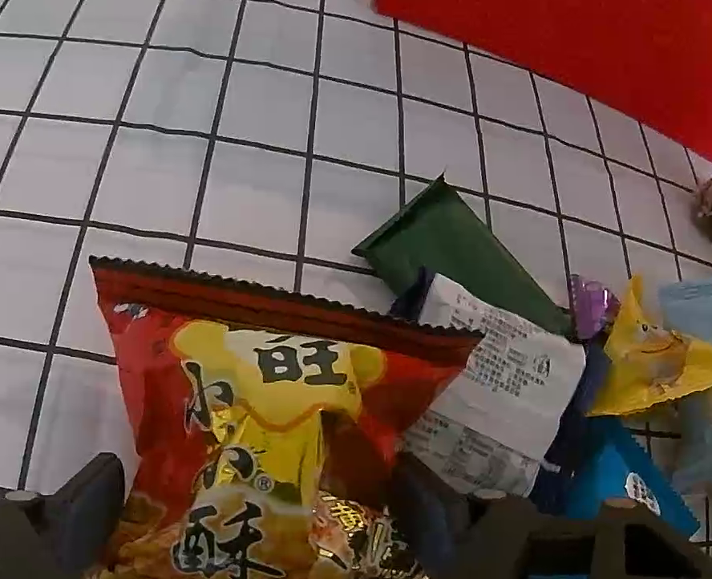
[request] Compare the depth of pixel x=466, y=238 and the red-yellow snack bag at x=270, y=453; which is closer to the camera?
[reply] the red-yellow snack bag at x=270, y=453
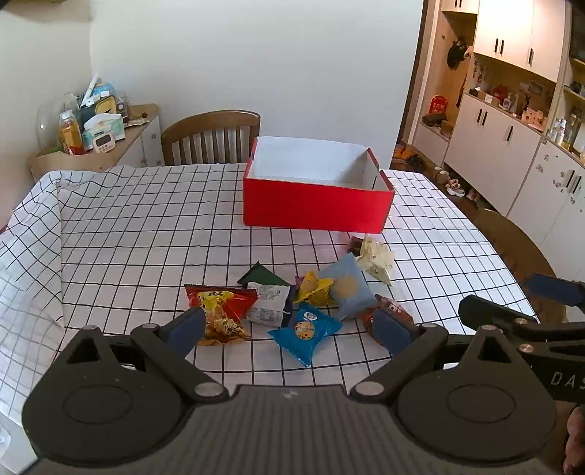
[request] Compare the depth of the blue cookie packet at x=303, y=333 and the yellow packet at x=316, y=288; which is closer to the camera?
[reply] the blue cookie packet
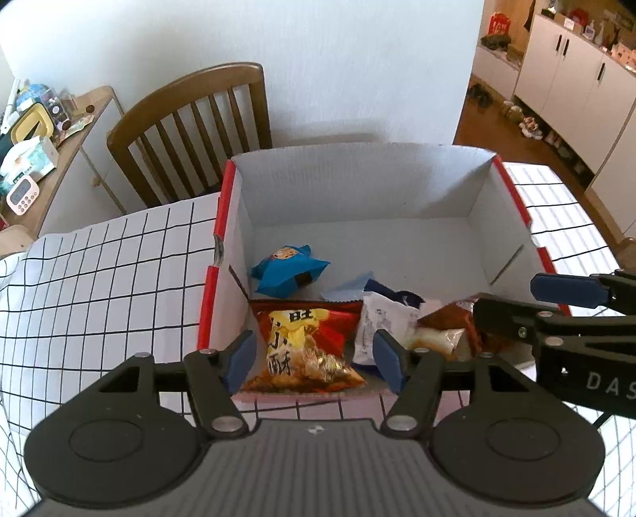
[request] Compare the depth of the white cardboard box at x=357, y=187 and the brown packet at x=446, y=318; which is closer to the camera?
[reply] the brown packet
